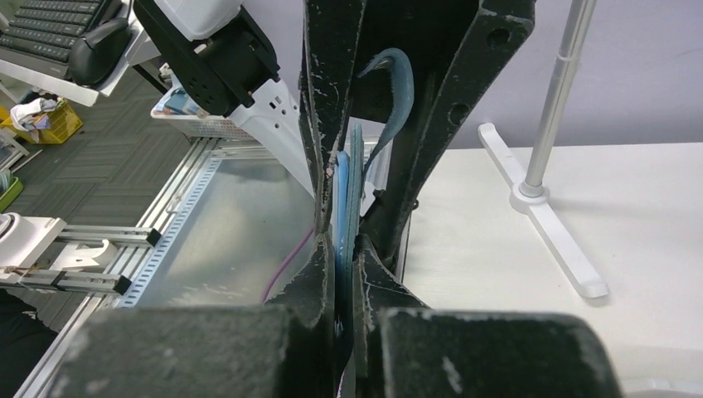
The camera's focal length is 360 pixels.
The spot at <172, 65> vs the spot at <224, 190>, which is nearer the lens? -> The spot at <172, 65> is the nearer one.
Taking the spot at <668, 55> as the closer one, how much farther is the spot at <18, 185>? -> It's 1974 mm deeper.
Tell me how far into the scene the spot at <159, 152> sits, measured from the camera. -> Estimated at 2420 mm.
